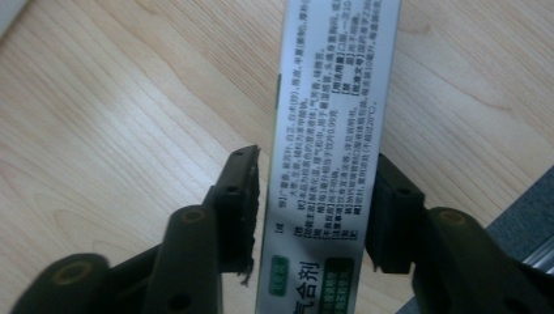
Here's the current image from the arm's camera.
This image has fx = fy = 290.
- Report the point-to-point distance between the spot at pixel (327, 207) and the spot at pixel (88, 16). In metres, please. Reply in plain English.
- That's roughly 0.171 metres.
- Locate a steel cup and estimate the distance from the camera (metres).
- The camera can't see the steel cup from here.
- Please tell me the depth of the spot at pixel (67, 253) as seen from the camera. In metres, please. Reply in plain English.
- Looks like 0.177 metres.
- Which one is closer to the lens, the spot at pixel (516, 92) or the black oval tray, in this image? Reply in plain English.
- There isn't a black oval tray in this view.
